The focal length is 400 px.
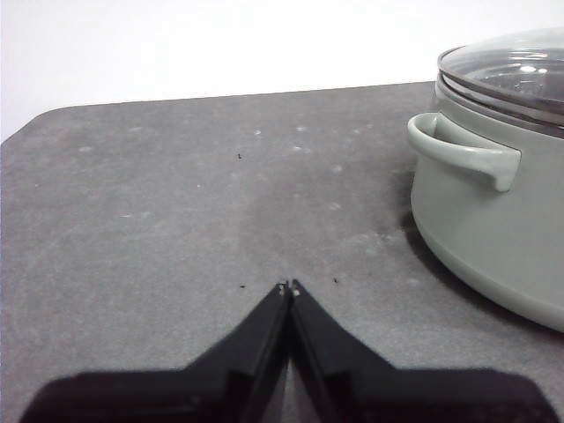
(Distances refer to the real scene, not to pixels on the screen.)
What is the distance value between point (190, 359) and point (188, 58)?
0.596 meters

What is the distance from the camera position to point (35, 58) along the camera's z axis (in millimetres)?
674

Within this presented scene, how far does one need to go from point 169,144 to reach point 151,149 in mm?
25

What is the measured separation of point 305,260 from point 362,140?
26.5cm

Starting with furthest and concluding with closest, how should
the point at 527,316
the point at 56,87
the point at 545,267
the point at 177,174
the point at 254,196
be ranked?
the point at 56,87
the point at 177,174
the point at 254,196
the point at 527,316
the point at 545,267

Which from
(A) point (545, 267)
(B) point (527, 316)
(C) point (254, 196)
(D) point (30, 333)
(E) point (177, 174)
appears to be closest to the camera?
(A) point (545, 267)

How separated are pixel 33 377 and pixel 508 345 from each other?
293 millimetres

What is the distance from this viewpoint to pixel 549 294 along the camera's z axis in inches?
9.00

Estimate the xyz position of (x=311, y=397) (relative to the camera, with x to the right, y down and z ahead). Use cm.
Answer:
(0.5, 4.0, 8.6)

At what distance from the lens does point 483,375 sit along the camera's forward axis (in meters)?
0.056

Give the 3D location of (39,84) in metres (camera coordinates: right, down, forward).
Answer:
(-0.431, -0.221, 0.694)

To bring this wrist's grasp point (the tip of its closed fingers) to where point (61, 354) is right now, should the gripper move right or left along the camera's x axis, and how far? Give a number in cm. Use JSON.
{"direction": "left", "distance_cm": 14.6}

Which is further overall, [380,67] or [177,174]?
[380,67]

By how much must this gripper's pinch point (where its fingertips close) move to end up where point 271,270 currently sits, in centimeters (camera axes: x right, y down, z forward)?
(-1.3, 2.0, 18.8)

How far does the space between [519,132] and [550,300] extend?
0.099 meters

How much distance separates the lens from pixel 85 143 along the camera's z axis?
56.3 cm

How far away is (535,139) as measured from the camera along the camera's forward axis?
8.10 inches

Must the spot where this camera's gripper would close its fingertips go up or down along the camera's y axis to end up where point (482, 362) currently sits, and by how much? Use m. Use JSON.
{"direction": "down", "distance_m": 0.064}

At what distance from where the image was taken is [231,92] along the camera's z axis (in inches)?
29.59

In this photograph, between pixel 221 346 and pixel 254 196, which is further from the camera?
pixel 254 196

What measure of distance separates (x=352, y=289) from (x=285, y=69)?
1.806 feet

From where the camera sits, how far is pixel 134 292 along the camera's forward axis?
0.999 ft

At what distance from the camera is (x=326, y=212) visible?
39.1 centimetres

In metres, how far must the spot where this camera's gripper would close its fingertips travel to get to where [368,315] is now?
0.162

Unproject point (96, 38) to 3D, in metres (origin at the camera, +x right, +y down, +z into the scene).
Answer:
(-0.321, -0.291, 0.673)

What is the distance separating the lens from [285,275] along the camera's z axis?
1.037 ft

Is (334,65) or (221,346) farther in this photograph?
(334,65)
